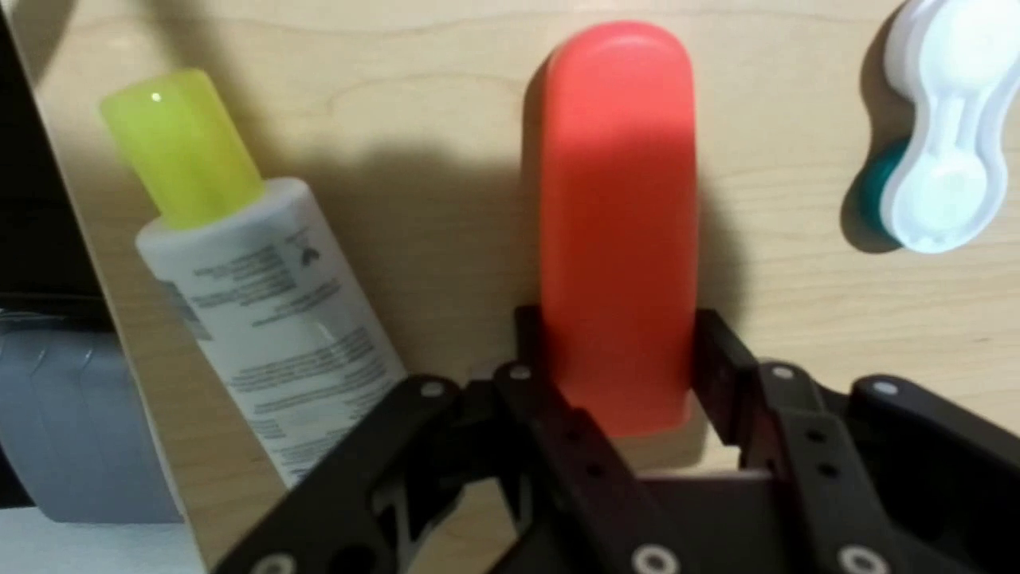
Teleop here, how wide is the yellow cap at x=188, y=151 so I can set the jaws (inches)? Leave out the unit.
0.9
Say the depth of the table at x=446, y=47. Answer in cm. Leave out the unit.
13.9
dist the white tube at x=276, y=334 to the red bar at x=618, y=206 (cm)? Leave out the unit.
8.7
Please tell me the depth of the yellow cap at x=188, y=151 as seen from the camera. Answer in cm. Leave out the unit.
12.2
